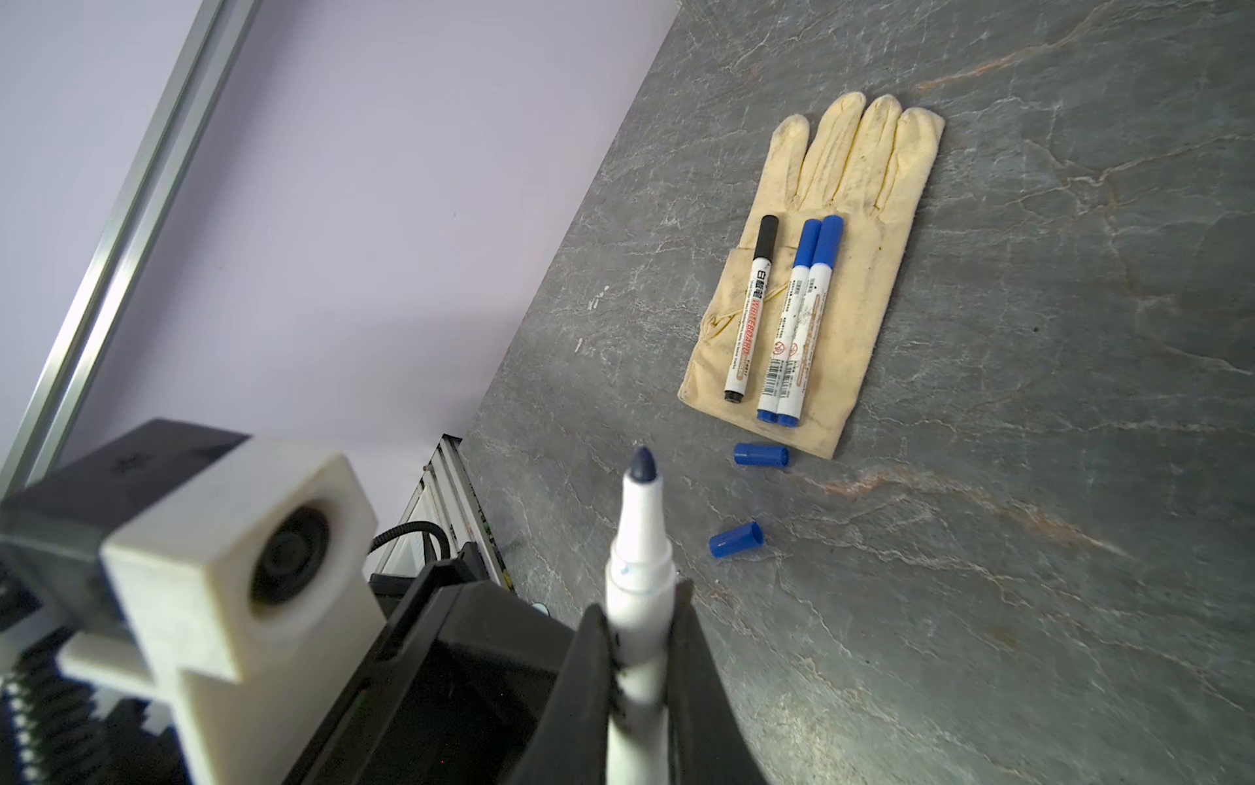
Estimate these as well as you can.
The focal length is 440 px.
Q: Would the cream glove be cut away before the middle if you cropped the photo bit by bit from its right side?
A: yes
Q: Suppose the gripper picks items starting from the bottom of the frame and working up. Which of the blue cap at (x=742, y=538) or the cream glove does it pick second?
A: the cream glove
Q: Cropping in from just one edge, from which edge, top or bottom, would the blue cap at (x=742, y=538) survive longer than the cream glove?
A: top
